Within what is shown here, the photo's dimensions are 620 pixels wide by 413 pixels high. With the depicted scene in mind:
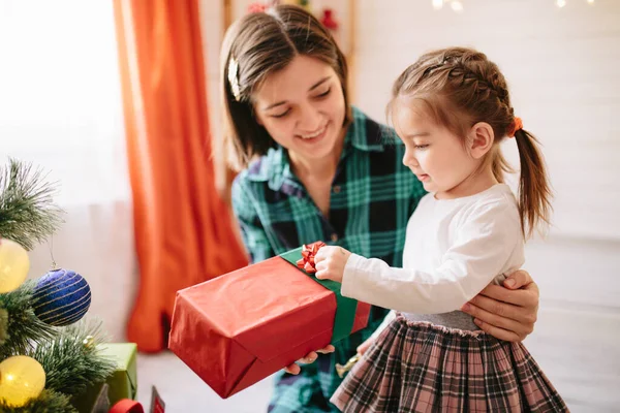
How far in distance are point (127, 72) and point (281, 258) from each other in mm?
1162

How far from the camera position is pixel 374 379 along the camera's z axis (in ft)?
3.27

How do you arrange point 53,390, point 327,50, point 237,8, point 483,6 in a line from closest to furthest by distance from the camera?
point 53,390 < point 327,50 < point 483,6 < point 237,8

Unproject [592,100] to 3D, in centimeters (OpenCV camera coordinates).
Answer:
(91, -34, 167)

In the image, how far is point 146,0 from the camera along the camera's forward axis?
1822 millimetres

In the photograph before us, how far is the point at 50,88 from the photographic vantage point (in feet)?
5.60

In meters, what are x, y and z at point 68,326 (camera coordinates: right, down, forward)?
(-0.49, 0.24, 1.05)

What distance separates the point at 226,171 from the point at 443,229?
4.84 feet

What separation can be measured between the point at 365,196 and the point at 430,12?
973 mm

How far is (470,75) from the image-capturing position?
3.00ft

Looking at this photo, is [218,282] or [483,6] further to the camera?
[483,6]

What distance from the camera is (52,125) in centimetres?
173

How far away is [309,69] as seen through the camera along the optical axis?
116cm

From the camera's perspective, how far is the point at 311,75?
1158mm

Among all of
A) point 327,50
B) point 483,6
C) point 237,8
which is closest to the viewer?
point 327,50

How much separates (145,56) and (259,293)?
1.28 meters

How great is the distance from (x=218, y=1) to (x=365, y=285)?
66.2 inches

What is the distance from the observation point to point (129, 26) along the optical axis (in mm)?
1817

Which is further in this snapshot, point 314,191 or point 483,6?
point 483,6

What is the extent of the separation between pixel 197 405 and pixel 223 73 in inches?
42.5

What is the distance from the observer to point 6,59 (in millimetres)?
1604

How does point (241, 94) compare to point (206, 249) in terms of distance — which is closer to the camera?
point (241, 94)

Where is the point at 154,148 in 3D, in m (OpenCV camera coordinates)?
(-0.58, -0.22, 1.94)
